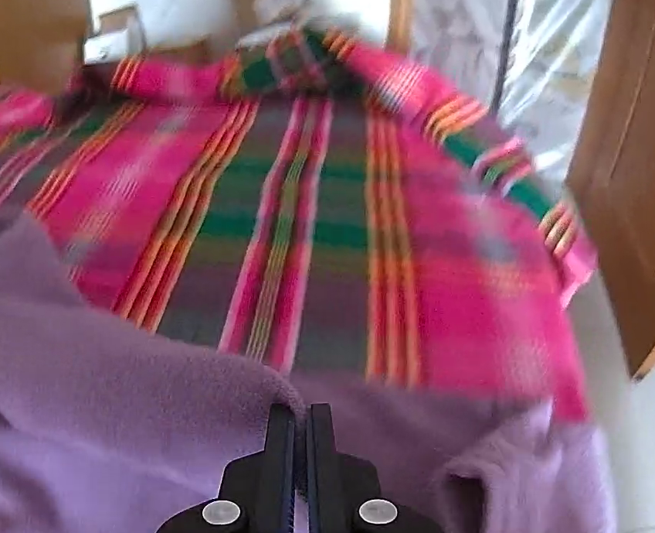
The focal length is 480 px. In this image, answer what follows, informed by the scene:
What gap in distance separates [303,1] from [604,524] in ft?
4.182

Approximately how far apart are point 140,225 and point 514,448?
10.54 inches

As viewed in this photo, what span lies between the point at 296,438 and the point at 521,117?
1.891 meters

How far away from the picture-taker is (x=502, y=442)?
185 millimetres

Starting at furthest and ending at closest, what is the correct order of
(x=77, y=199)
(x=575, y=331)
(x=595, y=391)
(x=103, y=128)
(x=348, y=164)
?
(x=575, y=331)
(x=595, y=391)
(x=103, y=128)
(x=348, y=164)
(x=77, y=199)

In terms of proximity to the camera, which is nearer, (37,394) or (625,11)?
(37,394)

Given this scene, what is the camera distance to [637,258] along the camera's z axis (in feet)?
3.788

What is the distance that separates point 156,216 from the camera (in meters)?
0.321

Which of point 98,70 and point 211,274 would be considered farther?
point 98,70

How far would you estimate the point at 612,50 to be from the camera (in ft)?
4.481

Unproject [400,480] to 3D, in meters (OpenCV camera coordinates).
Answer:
(0.031, 0.087, 0.181)

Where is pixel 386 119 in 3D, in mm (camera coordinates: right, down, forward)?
(60, -147, 460)

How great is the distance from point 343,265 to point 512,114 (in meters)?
1.702

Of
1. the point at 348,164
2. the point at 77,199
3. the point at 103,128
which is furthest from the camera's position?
the point at 103,128

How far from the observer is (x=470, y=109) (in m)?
0.430

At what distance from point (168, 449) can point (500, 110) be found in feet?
6.071

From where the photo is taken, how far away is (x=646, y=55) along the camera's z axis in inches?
44.09

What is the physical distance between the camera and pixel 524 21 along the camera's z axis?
4.817 feet

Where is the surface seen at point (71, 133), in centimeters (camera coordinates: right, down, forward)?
(-26.5, -14.3, 43.5)

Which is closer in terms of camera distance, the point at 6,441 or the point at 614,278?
the point at 6,441

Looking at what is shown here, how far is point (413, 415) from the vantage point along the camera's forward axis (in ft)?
0.675

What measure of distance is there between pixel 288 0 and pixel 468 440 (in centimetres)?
123.0

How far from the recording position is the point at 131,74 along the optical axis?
465mm
